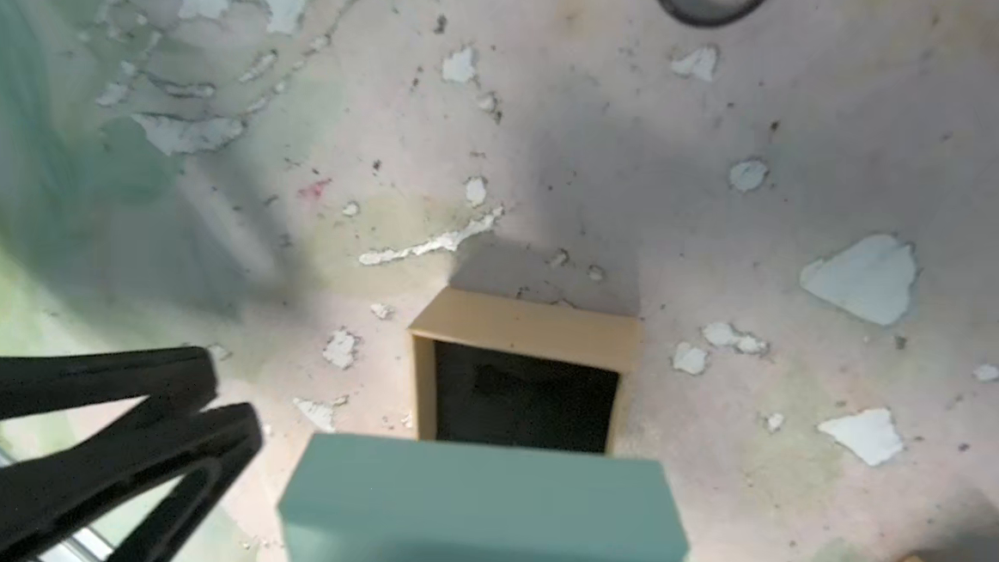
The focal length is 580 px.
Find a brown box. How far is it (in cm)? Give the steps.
Location: (522, 371)
Opposite edges: (413, 362), (626, 377)
Span in the image = sqrt((626 - 413)**2 + (377 - 362)**2) = 214 px
Real span ~ 5.1 cm
Distance from the camera = focal length * real span / span in the image = 580 * 5.1 / 214 = 13.8 cm
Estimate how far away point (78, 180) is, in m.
0.17
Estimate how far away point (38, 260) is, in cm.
18.8
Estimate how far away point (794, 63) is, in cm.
11.2
